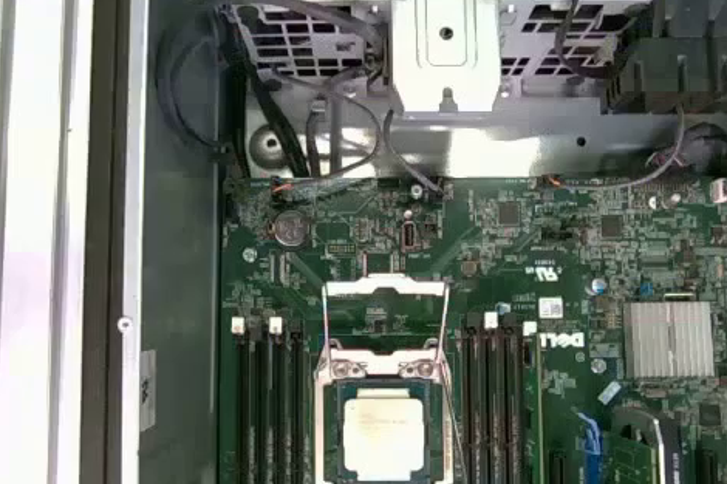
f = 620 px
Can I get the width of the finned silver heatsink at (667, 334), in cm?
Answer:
4.9cm
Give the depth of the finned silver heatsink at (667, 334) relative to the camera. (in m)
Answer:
0.340m
